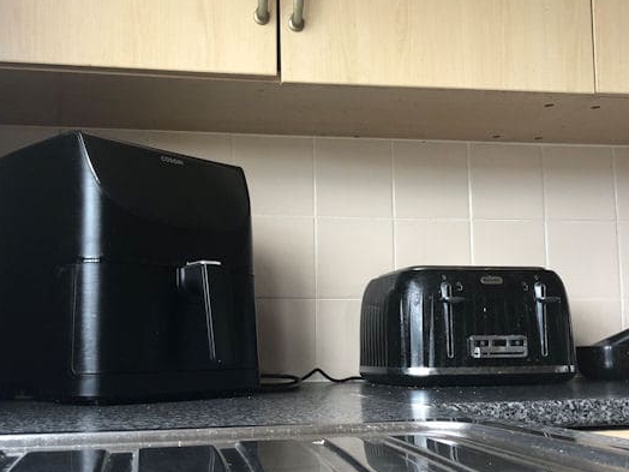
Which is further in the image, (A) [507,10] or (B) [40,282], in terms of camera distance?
(A) [507,10]

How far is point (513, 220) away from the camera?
56.2 inches

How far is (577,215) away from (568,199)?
33mm

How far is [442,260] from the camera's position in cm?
139

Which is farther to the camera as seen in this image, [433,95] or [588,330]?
[588,330]

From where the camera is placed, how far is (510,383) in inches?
42.5

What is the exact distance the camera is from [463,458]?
0.54 m

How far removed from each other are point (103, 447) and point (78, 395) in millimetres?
257

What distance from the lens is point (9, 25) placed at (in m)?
0.97

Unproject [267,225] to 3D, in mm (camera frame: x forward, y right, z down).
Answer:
(1322, -81, -18)

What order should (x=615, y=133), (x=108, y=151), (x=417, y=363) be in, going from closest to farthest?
1. (x=108, y=151)
2. (x=417, y=363)
3. (x=615, y=133)

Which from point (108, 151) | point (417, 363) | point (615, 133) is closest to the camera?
point (108, 151)

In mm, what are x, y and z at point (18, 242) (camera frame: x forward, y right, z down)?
(929, -359, 7)

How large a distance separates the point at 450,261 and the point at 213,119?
488 mm

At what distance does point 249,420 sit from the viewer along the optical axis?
0.69m

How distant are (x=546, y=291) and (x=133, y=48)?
0.65 m

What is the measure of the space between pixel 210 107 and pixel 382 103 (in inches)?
10.3

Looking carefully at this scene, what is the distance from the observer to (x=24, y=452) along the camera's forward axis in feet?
1.85

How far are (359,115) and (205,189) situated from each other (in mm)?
365

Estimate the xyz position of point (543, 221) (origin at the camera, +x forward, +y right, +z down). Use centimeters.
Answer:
(144, 41, -3)

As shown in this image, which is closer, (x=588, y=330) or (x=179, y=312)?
(x=179, y=312)

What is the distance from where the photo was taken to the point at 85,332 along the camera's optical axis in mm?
832

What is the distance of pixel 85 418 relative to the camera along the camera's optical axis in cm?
72
